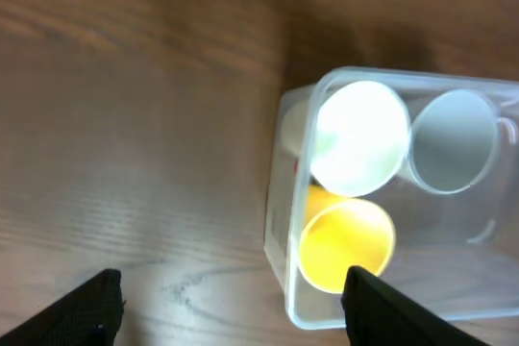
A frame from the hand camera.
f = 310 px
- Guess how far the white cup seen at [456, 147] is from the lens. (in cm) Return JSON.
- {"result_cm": 23.1}
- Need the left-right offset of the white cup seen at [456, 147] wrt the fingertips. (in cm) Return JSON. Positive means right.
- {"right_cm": 17.2}
